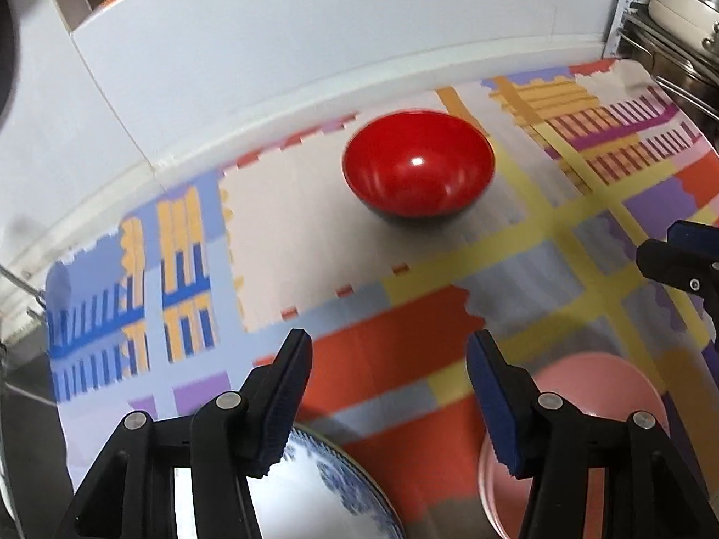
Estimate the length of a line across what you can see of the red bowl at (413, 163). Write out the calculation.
True span ≈ 12.3 cm
Edge pixels: (342, 164), (494, 164)
Span in the image = 494 - 342 = 152 px
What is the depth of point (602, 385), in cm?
17.2
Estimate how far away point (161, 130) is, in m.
0.296
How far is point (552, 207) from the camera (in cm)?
30.5
